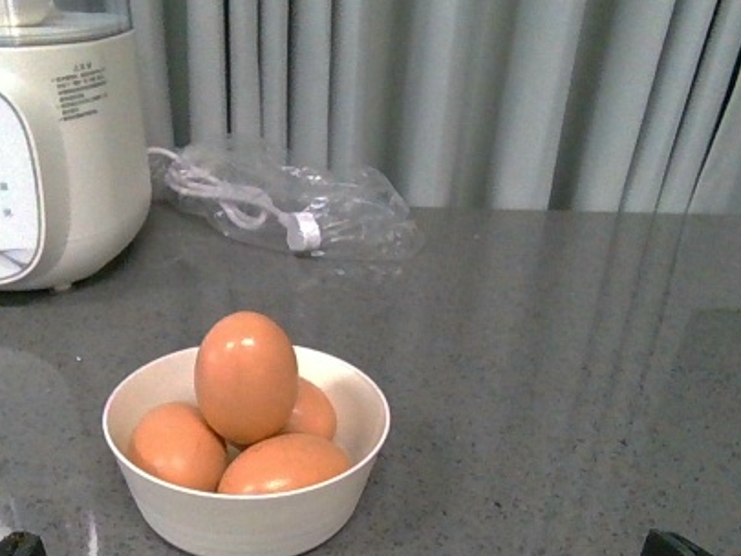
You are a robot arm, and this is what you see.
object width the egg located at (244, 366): 4cm
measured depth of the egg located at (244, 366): 29cm
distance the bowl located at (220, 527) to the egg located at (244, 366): 6cm
